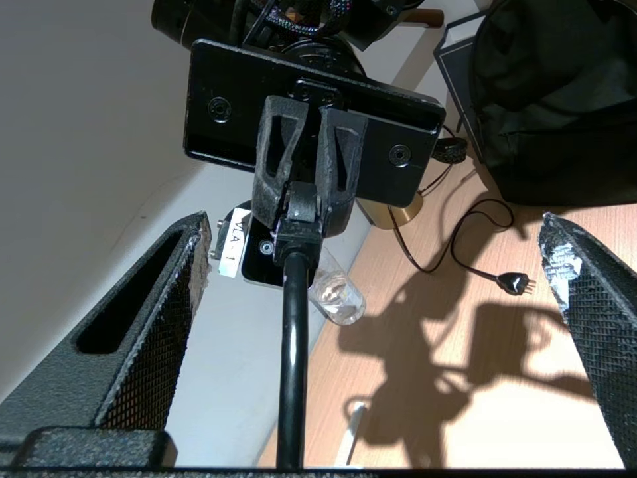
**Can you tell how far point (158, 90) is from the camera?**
~22.6 inches

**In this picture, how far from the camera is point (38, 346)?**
~18.4 inches

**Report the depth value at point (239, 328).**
~25.1 inches

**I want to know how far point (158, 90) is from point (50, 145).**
~6.0 inches

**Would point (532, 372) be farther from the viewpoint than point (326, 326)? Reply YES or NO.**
NO

